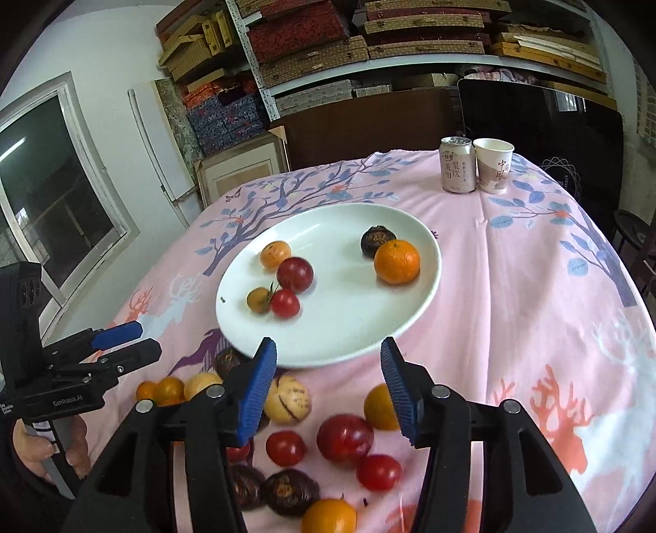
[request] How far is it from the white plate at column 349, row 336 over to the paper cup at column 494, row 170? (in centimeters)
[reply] 35.0
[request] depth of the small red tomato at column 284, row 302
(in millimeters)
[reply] 257
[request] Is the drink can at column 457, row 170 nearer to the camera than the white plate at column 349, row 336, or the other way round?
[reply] white plate
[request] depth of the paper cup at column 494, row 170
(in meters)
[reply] 0.317
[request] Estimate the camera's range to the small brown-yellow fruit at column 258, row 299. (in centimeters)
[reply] 27.1
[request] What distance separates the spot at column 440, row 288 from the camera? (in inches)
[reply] 9.8
